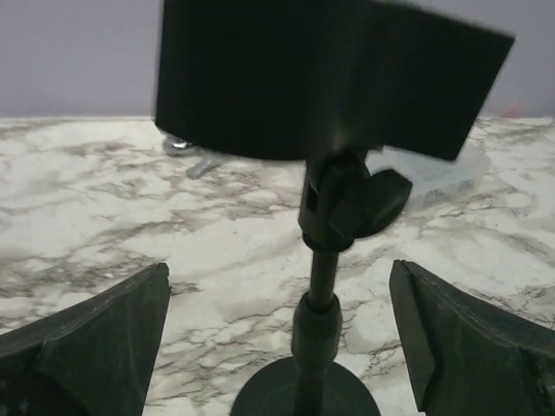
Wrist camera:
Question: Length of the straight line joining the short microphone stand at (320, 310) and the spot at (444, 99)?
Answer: 10.5 cm

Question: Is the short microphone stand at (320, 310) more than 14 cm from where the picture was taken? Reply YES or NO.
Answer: YES

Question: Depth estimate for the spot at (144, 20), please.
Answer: 55.7 cm

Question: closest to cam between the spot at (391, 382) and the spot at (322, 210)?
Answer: The spot at (322, 210)

